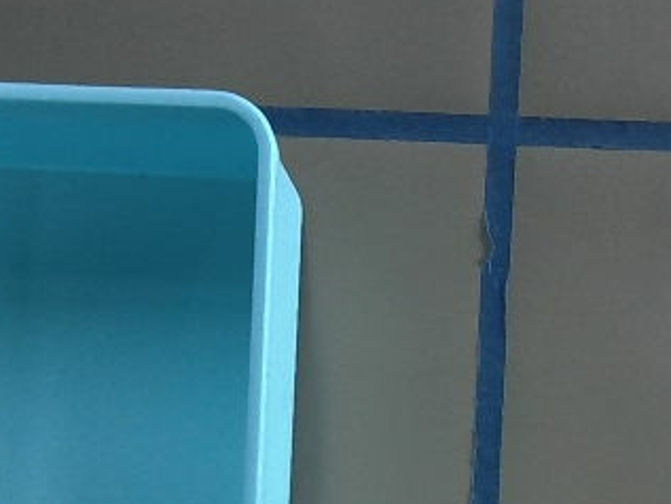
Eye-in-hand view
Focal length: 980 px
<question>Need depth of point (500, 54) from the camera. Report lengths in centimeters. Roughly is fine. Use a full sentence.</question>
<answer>Point (500, 54) lies at roughly 35 cm from the camera.</answer>
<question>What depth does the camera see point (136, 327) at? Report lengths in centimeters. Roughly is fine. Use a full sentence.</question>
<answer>Point (136, 327) sits 36 cm from the camera.</answer>
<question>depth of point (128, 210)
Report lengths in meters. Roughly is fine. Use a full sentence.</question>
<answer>The distance from the camera to point (128, 210) is 0.36 m.</answer>
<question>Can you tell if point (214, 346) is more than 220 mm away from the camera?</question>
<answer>yes</answer>
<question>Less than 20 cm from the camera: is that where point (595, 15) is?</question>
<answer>no</answer>
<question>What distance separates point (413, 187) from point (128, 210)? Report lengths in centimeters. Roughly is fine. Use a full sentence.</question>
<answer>The real-world distance between point (413, 187) and point (128, 210) is approximately 10 cm.</answer>
